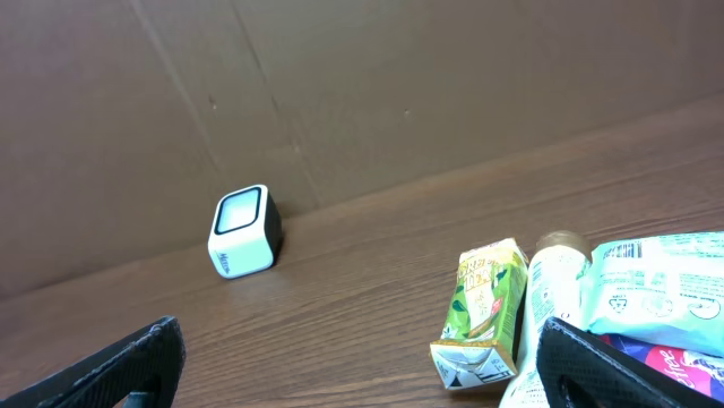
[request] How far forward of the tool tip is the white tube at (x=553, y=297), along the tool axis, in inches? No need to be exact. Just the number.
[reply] 5
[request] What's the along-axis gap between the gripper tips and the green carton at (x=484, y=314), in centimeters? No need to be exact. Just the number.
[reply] 14
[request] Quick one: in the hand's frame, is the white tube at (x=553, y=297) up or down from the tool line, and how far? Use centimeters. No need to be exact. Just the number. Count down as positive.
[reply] +10
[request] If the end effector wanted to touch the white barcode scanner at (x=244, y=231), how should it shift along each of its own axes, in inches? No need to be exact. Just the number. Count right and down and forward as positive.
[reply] [-6, +7, +15]
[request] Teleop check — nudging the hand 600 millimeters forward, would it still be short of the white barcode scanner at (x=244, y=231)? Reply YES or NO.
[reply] NO
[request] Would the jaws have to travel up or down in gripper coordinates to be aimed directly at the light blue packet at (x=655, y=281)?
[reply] down
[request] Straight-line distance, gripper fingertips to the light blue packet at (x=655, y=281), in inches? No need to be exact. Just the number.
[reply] 8
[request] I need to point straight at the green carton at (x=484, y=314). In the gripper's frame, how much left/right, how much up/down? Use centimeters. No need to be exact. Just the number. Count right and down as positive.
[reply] [+9, +11]
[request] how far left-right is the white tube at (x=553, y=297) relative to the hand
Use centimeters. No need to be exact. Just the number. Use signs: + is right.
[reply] +14
